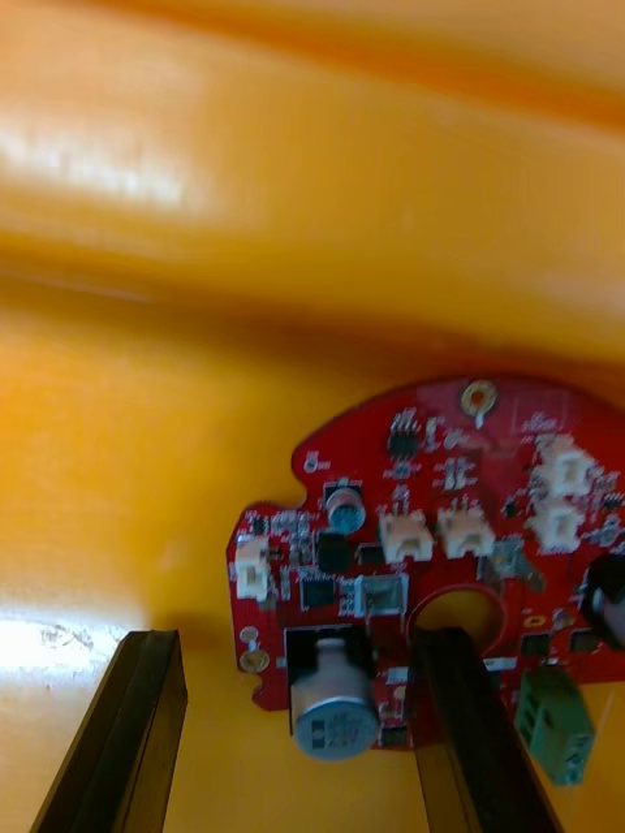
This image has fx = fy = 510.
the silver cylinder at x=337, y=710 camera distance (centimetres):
9.0
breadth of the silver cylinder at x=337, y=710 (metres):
0.015
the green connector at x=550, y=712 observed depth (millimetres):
104
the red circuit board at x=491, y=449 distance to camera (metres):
0.097
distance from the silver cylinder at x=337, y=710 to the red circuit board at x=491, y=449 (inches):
2.2
